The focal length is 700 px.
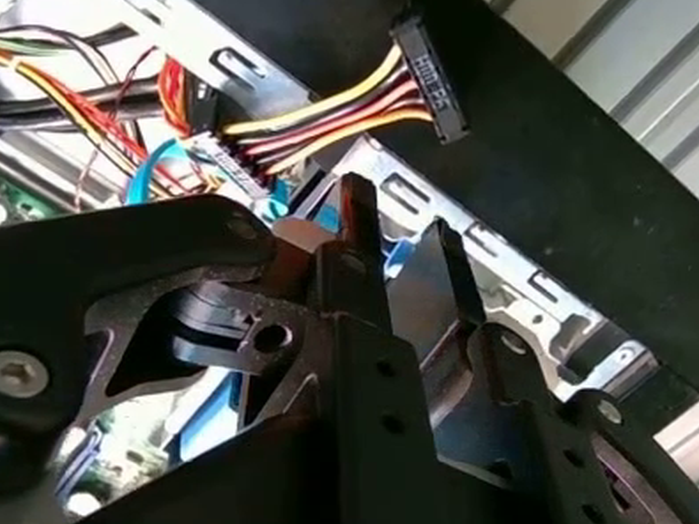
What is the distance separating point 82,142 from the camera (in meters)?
0.322

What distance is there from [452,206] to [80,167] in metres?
0.222

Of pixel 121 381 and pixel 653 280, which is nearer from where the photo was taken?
pixel 121 381

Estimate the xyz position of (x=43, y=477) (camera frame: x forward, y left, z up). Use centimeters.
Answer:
(7.1, 3.2, -2.2)

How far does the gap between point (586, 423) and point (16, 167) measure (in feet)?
0.951

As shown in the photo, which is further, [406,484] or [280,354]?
[280,354]

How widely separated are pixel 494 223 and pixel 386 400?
85 mm

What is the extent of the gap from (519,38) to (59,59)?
21.6 cm

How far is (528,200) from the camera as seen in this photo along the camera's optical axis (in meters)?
0.160

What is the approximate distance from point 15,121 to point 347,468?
0.241 metres

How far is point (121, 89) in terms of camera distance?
0.251 m

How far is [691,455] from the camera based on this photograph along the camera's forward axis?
441mm

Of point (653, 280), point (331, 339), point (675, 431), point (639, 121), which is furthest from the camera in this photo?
point (675, 431)

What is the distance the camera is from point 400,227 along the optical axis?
0.595 ft

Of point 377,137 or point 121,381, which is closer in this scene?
point 121,381

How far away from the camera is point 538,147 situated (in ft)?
0.504

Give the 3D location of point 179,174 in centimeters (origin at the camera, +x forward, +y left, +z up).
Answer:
(27.1, 6.5, 3.4)

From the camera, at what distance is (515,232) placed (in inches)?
6.42

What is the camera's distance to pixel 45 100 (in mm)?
267

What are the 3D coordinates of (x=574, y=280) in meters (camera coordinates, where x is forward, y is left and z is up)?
(0.170, -0.055, -0.005)

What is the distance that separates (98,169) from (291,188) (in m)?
0.131

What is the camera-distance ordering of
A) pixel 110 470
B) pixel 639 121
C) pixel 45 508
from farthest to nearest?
pixel 110 470 → pixel 639 121 → pixel 45 508

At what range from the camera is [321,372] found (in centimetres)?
9.3
